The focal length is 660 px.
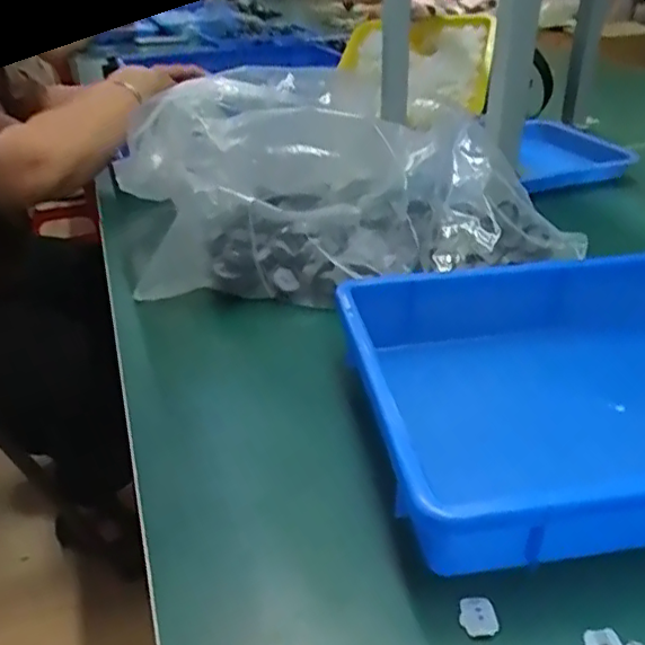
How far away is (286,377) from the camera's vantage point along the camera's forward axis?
0.61 metres

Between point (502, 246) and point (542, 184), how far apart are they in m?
0.24

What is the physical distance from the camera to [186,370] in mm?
604

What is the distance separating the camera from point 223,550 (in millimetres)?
666

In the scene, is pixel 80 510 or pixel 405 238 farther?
pixel 80 510

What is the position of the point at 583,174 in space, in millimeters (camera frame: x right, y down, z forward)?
(343, -195, 872)

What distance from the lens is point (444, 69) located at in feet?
4.02

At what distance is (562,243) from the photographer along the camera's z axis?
655 millimetres

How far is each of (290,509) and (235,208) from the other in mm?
294

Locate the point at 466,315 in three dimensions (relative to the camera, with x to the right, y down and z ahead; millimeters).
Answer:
(117, -6, 542)

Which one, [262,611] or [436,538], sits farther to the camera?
[262,611]

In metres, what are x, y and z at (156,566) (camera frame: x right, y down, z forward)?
(-0.166, 0.244, 0.665)

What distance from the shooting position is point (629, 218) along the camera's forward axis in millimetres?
922

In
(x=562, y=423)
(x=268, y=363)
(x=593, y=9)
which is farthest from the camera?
(x=593, y=9)

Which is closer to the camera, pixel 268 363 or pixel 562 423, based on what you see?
pixel 562 423

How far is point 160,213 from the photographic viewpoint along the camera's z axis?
0.79 m

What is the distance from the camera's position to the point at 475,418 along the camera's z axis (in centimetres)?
53.0

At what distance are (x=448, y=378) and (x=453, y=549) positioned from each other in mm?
205

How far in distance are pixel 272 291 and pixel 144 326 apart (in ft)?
0.40

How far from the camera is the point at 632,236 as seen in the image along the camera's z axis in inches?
36.76

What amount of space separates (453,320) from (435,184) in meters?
0.15

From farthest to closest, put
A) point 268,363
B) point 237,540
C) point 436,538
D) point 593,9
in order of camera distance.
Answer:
1. point 593,9
2. point 237,540
3. point 268,363
4. point 436,538

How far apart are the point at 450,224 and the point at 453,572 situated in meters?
0.37
